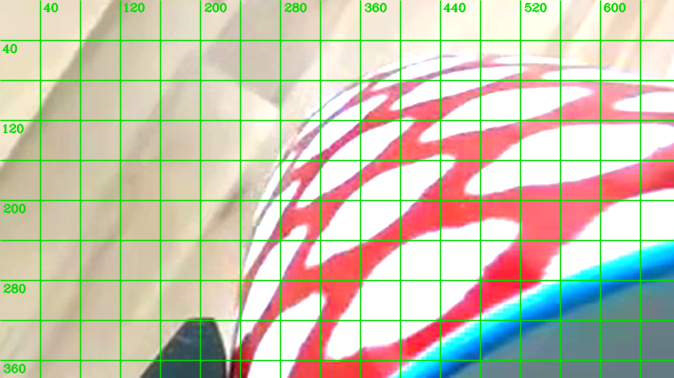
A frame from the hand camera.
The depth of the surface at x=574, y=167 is seven centimetres.
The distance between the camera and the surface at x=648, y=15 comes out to thirty-seven centimetres.
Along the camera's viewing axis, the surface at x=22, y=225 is twenty-nine centimetres out.
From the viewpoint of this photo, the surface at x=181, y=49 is thirty-two centimetres away.
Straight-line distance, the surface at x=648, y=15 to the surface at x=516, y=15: six centimetres.
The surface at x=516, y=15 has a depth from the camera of thirty-six centimetres.
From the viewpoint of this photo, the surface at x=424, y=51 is thirty-four centimetres away.
